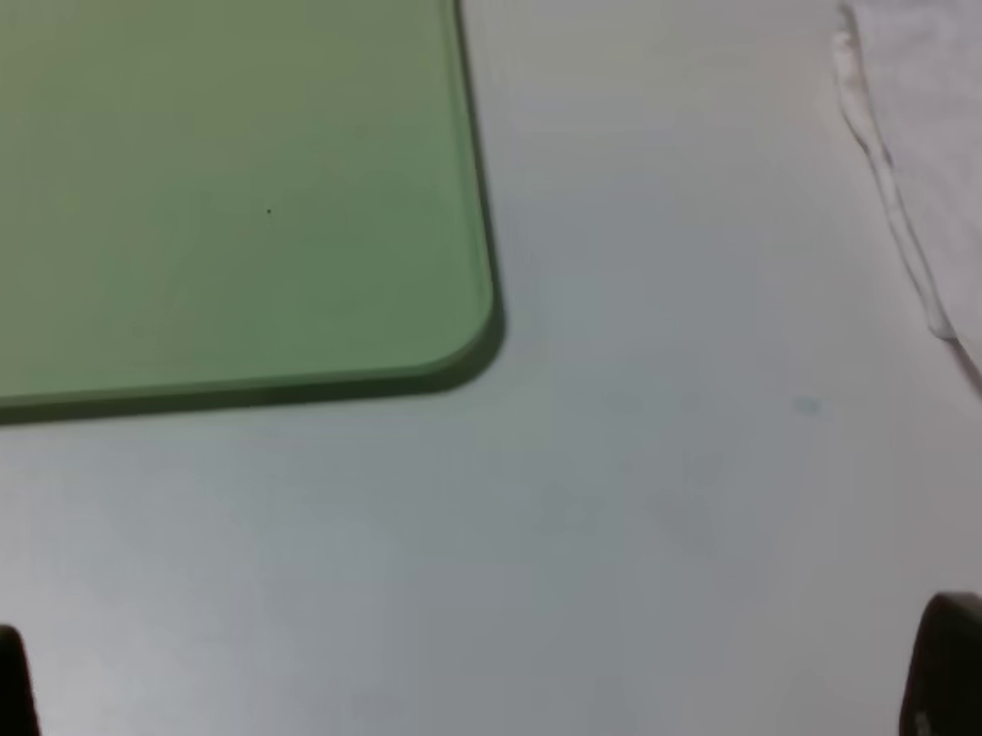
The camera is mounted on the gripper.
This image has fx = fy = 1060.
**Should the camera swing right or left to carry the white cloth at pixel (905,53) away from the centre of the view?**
Left.

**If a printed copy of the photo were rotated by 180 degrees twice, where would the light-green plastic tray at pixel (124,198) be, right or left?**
Left.

